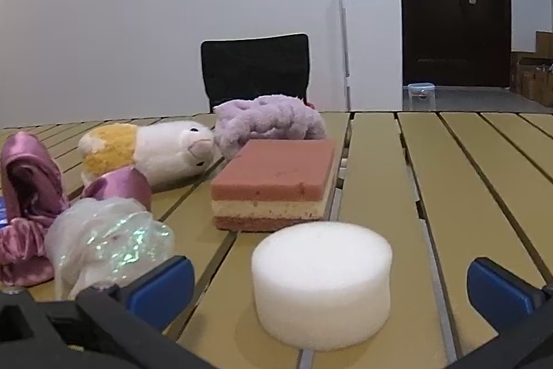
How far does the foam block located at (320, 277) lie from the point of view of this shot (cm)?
15.6 centimetres
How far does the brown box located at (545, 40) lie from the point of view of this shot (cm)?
358.5 centimetres
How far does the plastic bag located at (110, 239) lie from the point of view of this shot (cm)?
15.5 centimetres
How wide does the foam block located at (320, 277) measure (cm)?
5.5 centimetres
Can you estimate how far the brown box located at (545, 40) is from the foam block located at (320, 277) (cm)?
418.8 centimetres
